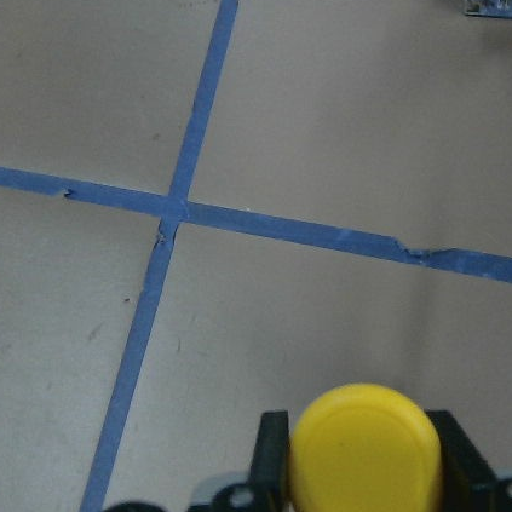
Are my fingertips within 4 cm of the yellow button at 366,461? yes
